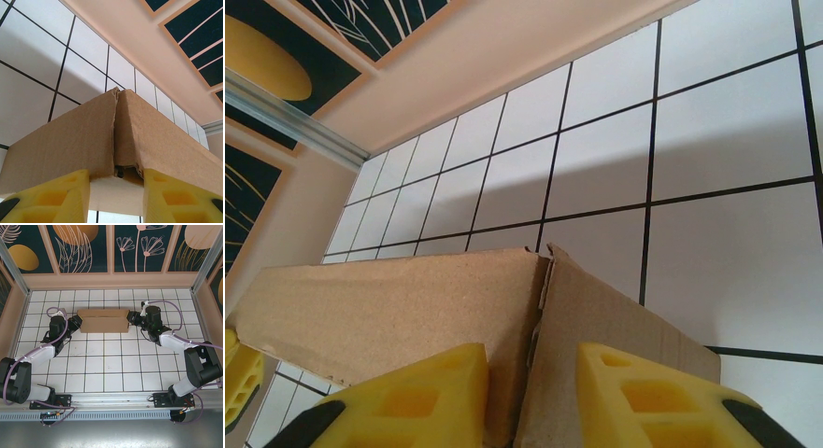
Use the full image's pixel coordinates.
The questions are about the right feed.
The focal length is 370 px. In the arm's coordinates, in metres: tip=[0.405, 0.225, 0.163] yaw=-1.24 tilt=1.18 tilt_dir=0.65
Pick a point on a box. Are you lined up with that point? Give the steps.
Box: at (393, 308)
Spot straight below the gripper: (531, 363)
Gap right in the picture ≈ -0.062 m
Gap up in the picture ≈ 0.030 m
Picture right, in the arm's axes = (cos(yaw), sin(yaw)) = (cos(-1.24), sin(-1.24)) = (0.325, -0.946)
Picture up, in the arm's axes = (-sin(yaw), cos(yaw)) = (0.946, 0.325)
Move = gap right × picture right + gap up × picture up = -0.062 × (0.325, -0.946) + 0.030 × (0.946, 0.325) = (0.008, 0.068) m
Goal = tip + move = (0.405, 0.225) + (0.008, 0.068) = (0.413, 0.293) m
Length of the move = √(0.008² + 0.068²) = 0.068 m
Lined up (within 0.02 m)? 0.068 ≥ 0.02, so no
